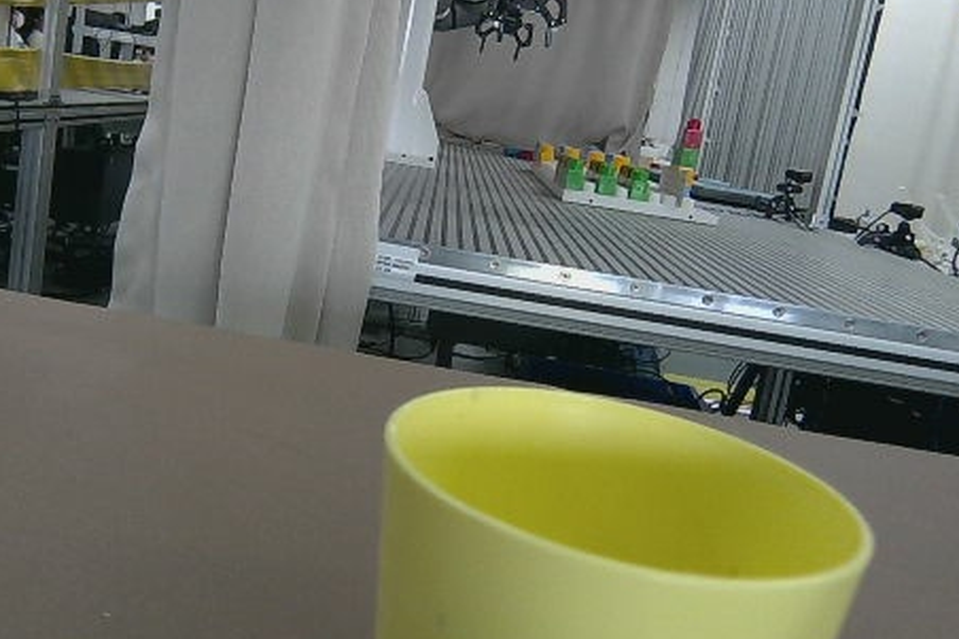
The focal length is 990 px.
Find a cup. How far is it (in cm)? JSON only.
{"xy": [618, 584], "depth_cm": 13.0}
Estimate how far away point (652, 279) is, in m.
1.111
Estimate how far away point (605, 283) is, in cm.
109.4
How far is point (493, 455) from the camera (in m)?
0.196
